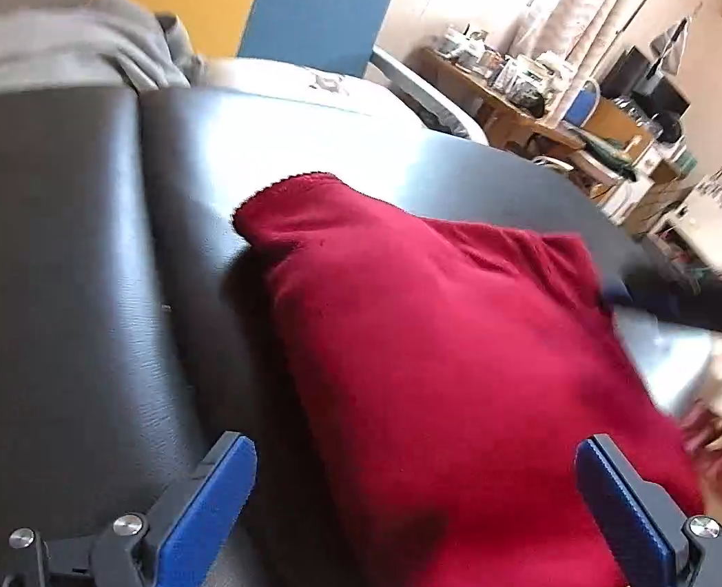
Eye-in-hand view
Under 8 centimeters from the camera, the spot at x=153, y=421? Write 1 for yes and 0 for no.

0

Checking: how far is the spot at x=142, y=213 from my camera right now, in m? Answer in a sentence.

The spot at x=142, y=213 is at a depth of 0.252 meters.

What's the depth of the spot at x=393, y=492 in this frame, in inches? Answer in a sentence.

From the lens, the spot at x=393, y=492 is about 5.3 inches away.

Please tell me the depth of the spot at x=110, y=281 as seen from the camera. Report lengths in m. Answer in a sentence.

Seen from the camera, the spot at x=110, y=281 lies at a depth of 0.206 meters.

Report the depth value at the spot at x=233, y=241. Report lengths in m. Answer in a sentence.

From where the picture was taken, the spot at x=233, y=241 is about 0.265 meters away.

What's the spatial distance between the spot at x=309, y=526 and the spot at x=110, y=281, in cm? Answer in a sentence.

The spot at x=309, y=526 and the spot at x=110, y=281 sit about 16.3 centimeters from each other.

